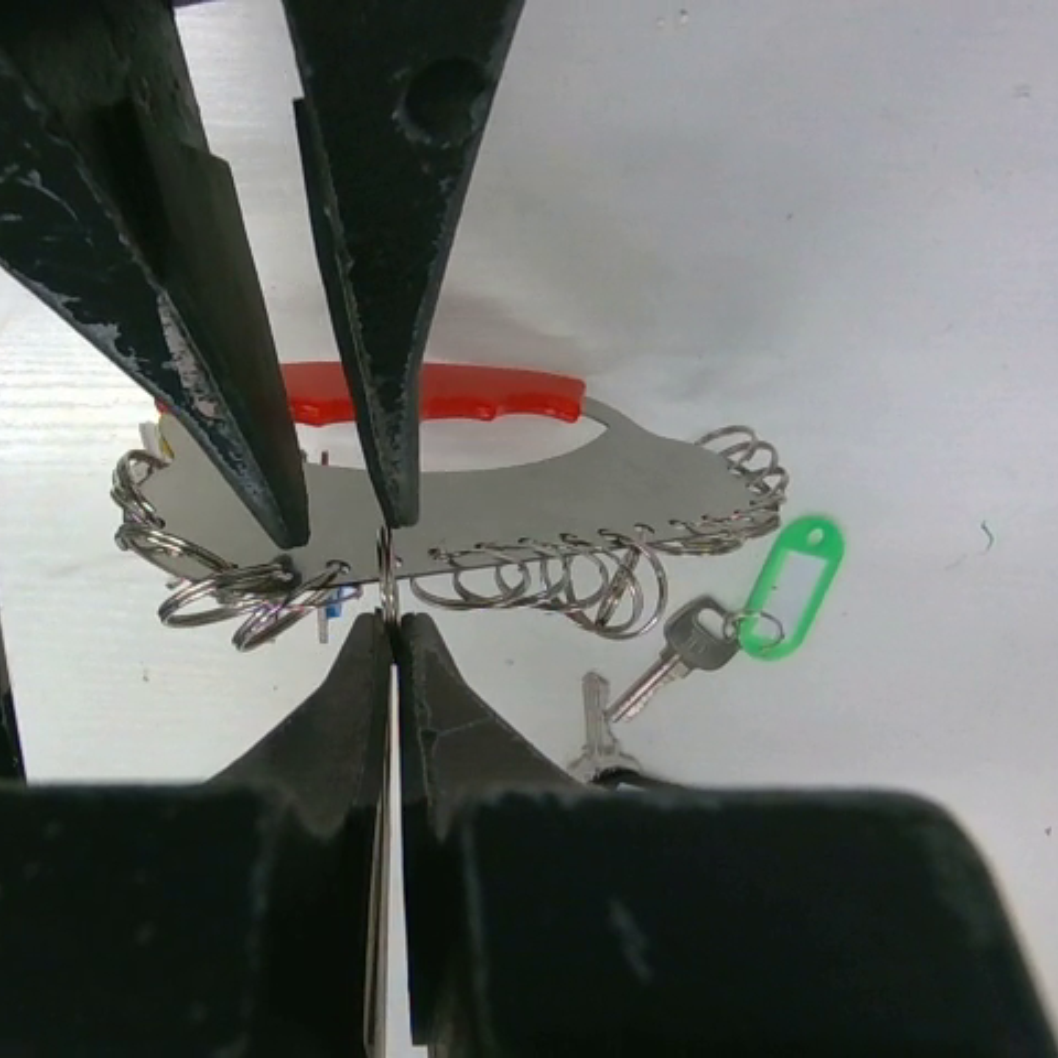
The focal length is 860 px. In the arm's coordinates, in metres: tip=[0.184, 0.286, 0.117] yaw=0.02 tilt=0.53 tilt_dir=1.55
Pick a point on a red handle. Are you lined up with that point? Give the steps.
Red handle: pixel (444, 393)
Going straight down, the gripper lands at: (391, 461)
Error right in the image ≈ 0.013 m
Error up in the image ≈ 0.021 m
Image right, in the arm's axes = (cos(yaw), sin(yaw)) = (cos(0.02), sin(0.02)) = (1.000, 0.020)
Image up, in the arm's axes = (-sin(yaw), cos(yaw)) = (-0.020, 1.000)
Move = error right × image right + error up × image up = 0.013 × (1.000, 0.020) + 0.021 × (-0.020, 1.000) = (0.013, 0.021) m
New position = tip + move = (0.184, 0.286) + (0.013, 0.021) = (0.197, 0.307) m
Length of the move = √(0.013² + 0.021²) = 0.025 m
Lined up (within 0.02 m)? 0.025 ≥ 0.02, so no
